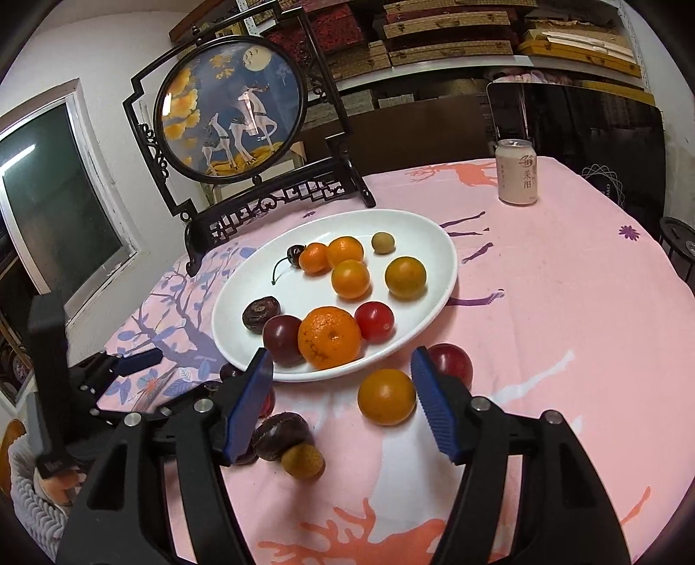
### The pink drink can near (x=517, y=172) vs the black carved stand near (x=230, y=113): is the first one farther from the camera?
no

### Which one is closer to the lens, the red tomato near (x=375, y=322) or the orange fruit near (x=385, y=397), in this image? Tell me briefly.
Going with the orange fruit.

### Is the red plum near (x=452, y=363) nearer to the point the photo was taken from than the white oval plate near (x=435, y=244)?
yes

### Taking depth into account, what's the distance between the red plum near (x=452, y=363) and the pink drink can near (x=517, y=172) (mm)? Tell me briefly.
~294 mm

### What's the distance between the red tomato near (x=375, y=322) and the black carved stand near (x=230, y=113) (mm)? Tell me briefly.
Somewhere around 455 mm.

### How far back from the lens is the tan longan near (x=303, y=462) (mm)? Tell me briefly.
Roughly 132 mm from the viewpoint.

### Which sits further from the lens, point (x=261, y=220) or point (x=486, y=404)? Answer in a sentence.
Point (x=261, y=220) is further away.

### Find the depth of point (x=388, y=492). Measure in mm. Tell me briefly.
Depth: 118 mm.

